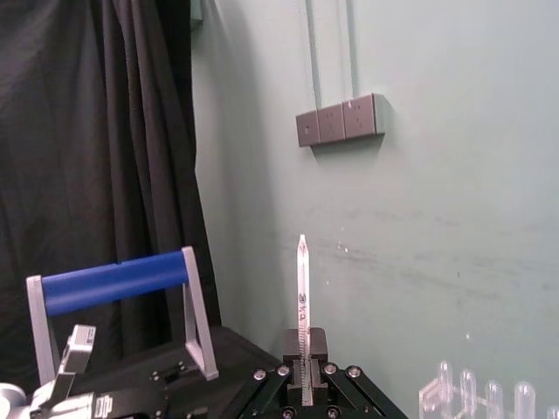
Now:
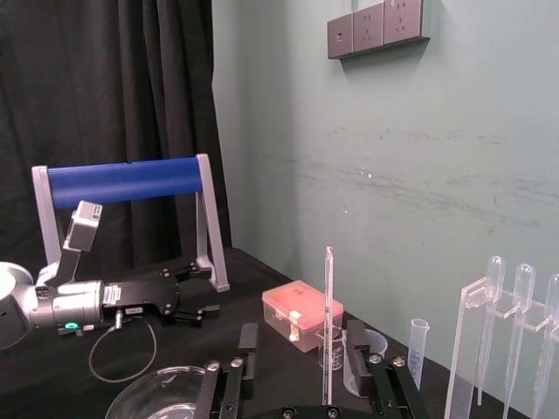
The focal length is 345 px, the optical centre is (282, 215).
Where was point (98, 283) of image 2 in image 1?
[90, 396]
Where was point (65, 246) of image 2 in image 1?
[61, 370]
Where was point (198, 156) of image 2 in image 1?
[183, 250]
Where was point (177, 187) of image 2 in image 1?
[165, 281]
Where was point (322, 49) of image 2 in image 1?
[293, 138]
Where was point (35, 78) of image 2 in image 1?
[28, 173]
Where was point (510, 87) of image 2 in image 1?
[456, 177]
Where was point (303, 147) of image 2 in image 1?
[283, 221]
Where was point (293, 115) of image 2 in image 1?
[272, 192]
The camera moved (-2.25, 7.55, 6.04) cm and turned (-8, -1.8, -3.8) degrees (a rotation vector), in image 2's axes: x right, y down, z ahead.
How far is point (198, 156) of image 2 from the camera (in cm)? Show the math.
Match in image 1: (183, 250)
Lens distortion: small
Without the rotation = (183, 250) rotated by (8, 1.8, 3.8) degrees = (194, 195)
Shift in y = 195 - 156 = 39 px
Pixels from centre = 195 - 215 = -20 px
Depth = (focal length · move down - pixels from centre · move ahead) / shift = (345 · 7.55 - (-20) · 6.04) / 39 = (2604.75 - (-120.8)) / 39 = 2725.55 / 39 = 69.9 cm
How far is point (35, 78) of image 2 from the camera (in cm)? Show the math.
Match in image 1: (28, 173)
Lens distortion: small
Without the rotation = (28, 173) rotated by (8, 1.8, 3.8) degrees = (42, 108)
Shift in y = 108 - 78 = 30 px
Pixels from centre = 108 - 215 = -107 px
Depth = (focal length · move down - pixels from centre · move ahead) / shift = (345 · 7.55 - (-107) · 6.04) / 30 = (2604.75 - (-646.28)) / 30 = 3251.03 / 30 = 108.4 cm
